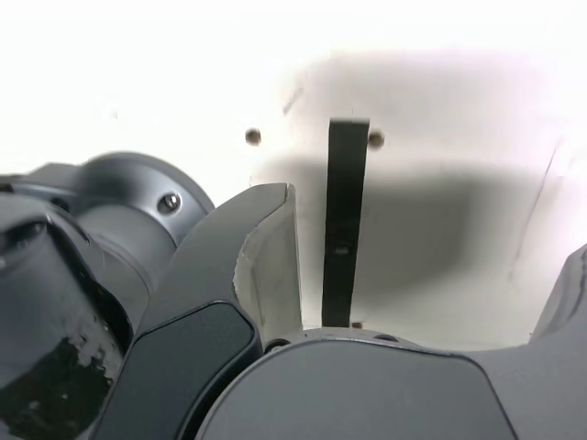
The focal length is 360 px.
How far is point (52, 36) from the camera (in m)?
0.18
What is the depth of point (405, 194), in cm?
19.7
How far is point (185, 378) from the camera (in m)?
0.06
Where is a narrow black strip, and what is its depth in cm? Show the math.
Location: (346, 220)
Edges: (326, 223), (360, 224)
Apparent span = √((360 - 326)² + (224 - 223)²) = 34 px
Actual span ≈ 2.0 cm
Distance = focal length × actual span / apparent span = 360 × 2.0 / 34 = 21.2 cm
